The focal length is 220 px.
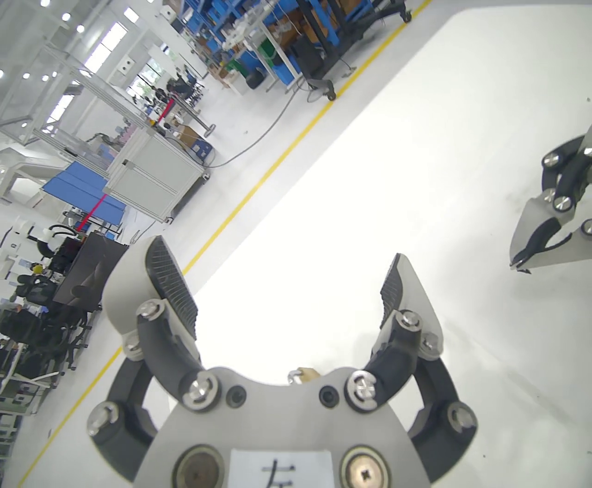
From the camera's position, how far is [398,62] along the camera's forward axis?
161.1 cm

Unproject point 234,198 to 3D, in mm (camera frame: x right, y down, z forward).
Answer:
(-549, -470, 2272)

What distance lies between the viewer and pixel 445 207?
0.271 m

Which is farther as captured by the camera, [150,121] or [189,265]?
[150,121]

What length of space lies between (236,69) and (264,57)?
1743 millimetres

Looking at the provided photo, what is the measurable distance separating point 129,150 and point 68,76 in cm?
88.5

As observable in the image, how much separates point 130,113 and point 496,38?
3.176m

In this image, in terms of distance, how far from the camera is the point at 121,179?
264.1 centimetres

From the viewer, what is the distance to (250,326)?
38.0 cm

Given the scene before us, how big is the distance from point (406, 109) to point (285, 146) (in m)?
1.889

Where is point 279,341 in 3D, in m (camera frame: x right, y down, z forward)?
(-0.012, 0.147, 0.333)

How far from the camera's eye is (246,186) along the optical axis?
2.244 m

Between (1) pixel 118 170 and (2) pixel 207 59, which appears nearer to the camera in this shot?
(1) pixel 118 170

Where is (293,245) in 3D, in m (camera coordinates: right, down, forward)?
(0.011, 0.002, 0.406)

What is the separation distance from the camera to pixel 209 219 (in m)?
2.418

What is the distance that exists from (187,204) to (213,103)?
3.933 m

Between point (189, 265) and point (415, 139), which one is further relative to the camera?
point (189, 265)

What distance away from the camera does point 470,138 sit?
28.8 cm

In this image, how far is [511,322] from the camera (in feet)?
0.621

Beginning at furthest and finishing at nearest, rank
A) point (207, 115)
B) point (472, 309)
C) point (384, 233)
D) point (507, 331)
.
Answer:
1. point (207, 115)
2. point (384, 233)
3. point (472, 309)
4. point (507, 331)

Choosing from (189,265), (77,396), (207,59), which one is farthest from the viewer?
(207,59)

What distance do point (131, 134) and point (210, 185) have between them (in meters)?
1.142

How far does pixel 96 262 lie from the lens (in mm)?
3188
